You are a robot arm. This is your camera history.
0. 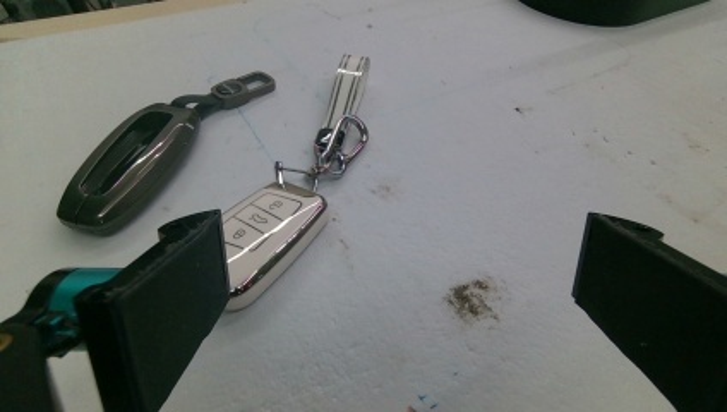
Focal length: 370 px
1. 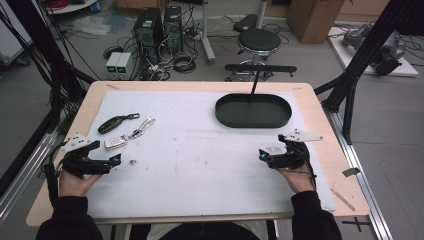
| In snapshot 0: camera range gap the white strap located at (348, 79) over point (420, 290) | 7.0 cm |
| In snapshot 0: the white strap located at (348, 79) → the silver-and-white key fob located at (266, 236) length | 12.4 cm |
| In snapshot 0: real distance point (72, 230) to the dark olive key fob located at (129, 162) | 4.1 cm |
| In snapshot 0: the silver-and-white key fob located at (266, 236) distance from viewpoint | 16.2 cm |
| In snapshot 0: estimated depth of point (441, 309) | 16.2 cm |
